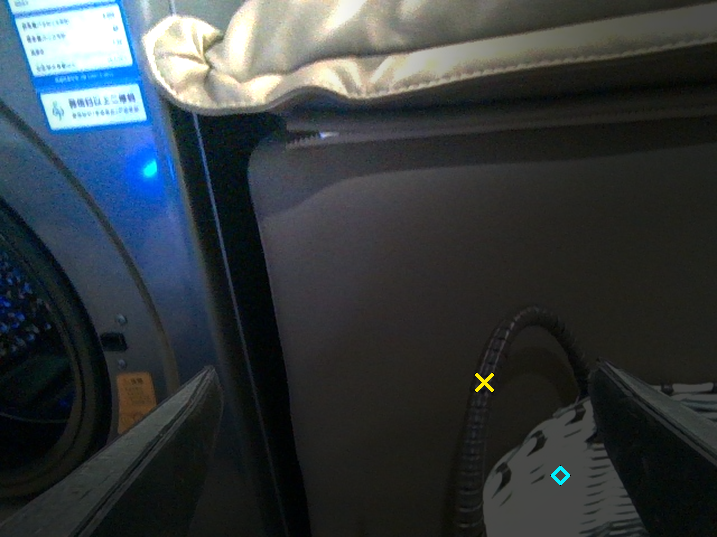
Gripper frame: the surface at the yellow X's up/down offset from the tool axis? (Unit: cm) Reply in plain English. Offset is 7.0 cm down.
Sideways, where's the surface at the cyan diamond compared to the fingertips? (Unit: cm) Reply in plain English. Something like 11.4 cm right.
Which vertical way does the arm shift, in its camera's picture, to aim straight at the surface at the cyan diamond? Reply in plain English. Move the hand down.
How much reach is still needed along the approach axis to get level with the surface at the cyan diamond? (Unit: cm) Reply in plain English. Estimated 9.5 cm.
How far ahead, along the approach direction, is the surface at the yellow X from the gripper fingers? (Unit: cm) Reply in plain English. About 7.1 cm along the axis.
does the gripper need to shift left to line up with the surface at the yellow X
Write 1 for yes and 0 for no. 0
